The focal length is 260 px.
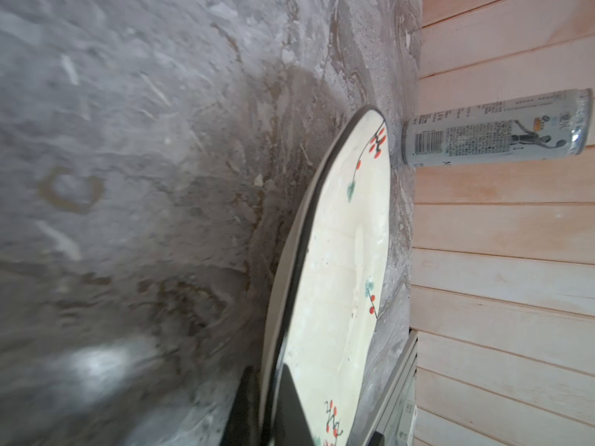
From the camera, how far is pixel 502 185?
41.9cm

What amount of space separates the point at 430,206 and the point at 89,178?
485mm

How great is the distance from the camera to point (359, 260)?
198 mm

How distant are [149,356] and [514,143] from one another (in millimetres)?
344

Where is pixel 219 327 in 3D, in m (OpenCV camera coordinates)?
(-0.034, 0.042, 0.110)

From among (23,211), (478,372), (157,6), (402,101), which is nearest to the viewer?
(23,211)

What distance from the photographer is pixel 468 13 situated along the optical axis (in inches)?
16.05

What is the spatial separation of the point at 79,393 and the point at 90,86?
0.081m

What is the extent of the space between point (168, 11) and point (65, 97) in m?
0.045

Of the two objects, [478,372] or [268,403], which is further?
[478,372]

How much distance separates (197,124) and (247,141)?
0.026m

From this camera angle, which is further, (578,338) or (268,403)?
(578,338)

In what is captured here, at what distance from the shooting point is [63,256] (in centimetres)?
6.4

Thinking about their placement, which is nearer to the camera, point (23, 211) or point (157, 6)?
point (23, 211)

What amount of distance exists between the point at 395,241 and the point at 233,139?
0.275 meters

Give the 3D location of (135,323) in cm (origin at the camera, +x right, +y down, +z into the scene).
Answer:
(-5.3, 3.1, 8.0)

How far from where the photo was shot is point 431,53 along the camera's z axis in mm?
436

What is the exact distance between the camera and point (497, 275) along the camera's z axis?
0.438m

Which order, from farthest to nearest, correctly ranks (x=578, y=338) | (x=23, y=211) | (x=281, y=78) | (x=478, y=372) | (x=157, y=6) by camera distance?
(x=478, y=372) > (x=578, y=338) > (x=281, y=78) > (x=157, y=6) > (x=23, y=211)

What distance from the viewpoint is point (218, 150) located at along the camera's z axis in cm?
10.5

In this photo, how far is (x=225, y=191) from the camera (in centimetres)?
10.9

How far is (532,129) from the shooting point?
27.2cm

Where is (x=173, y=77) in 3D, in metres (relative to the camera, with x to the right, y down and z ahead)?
(-0.043, -0.047, 0.088)
